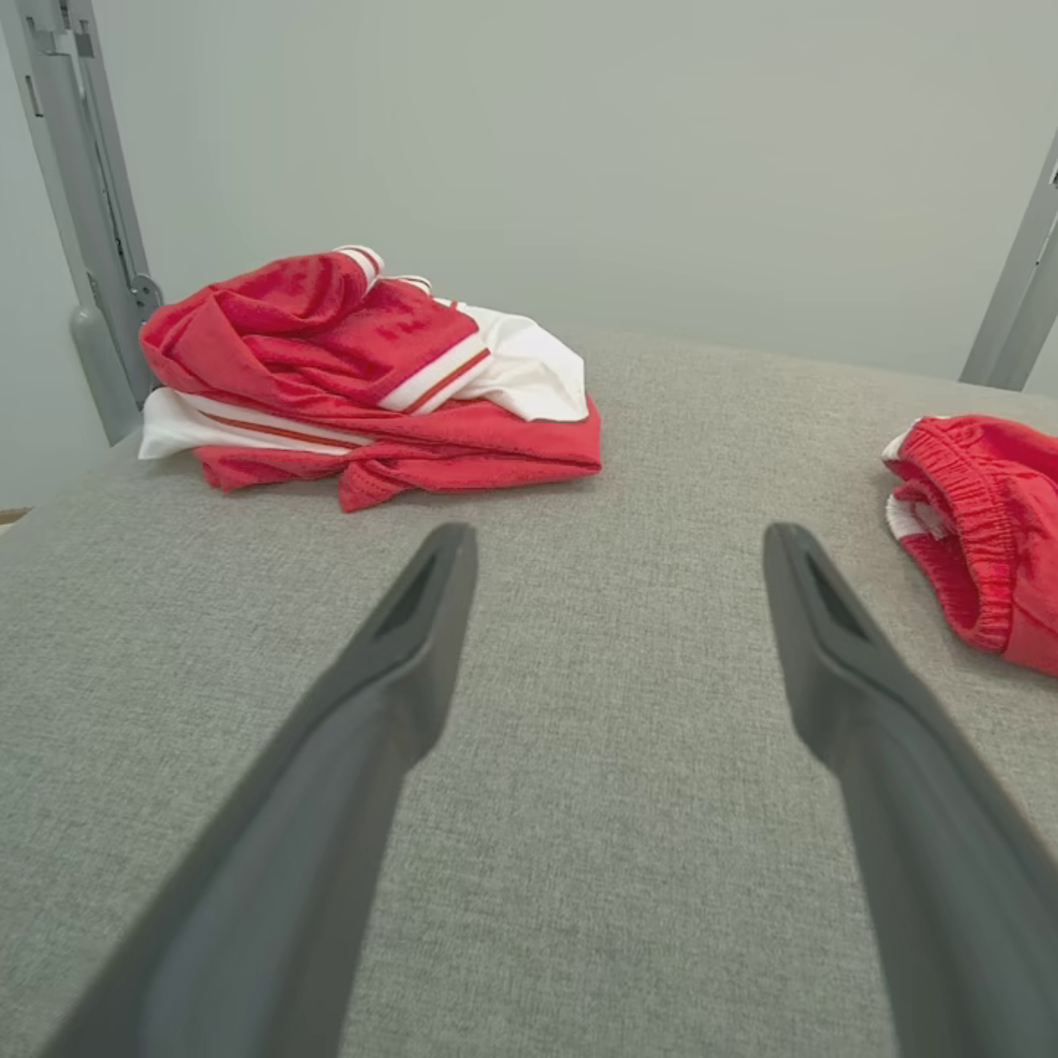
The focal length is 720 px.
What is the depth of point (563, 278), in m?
0.804
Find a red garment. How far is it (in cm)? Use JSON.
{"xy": [319, 343], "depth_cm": 33.6}
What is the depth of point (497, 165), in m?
0.747
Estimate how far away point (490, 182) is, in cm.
75.8
